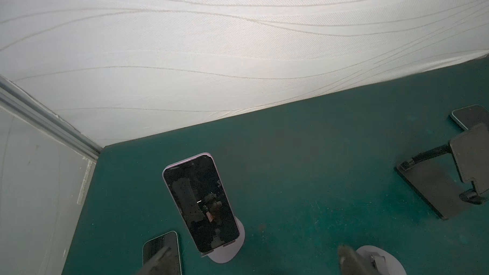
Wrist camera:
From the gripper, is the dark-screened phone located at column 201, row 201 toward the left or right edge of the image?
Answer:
Left.
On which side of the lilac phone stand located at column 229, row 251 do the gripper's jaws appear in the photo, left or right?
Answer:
Right.
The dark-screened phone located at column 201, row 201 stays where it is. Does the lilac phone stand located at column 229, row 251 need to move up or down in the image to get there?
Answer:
Up.
